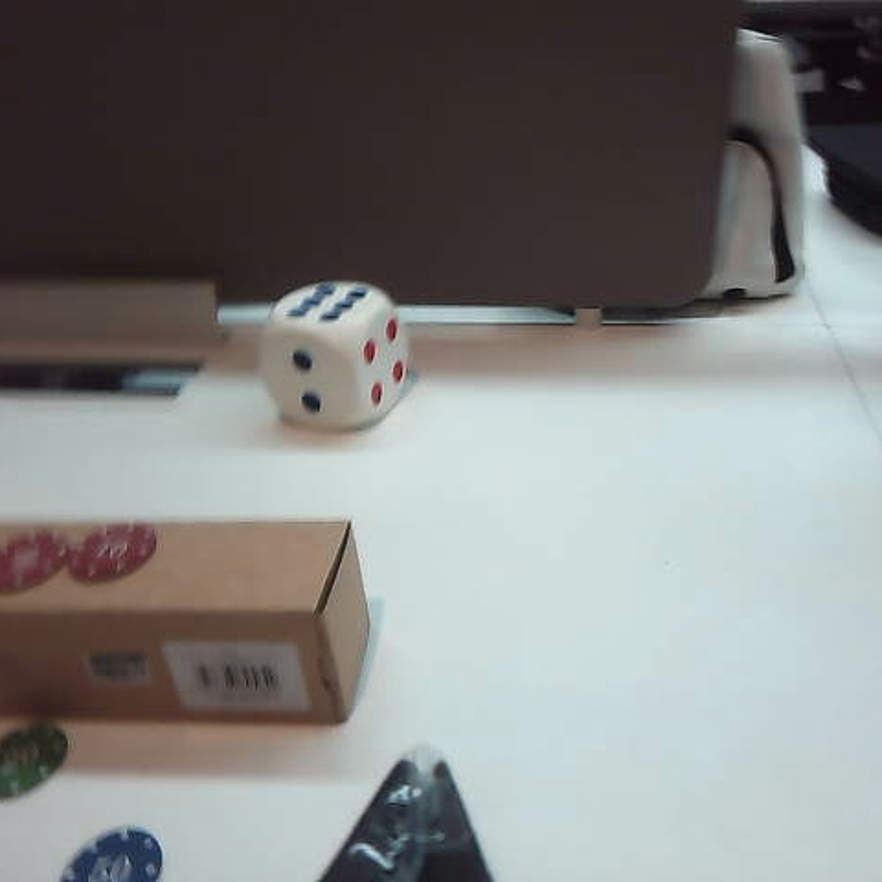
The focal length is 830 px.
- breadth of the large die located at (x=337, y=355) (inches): 4
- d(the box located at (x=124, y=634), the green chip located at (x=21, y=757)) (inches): 3
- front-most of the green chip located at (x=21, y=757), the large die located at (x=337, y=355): green chip
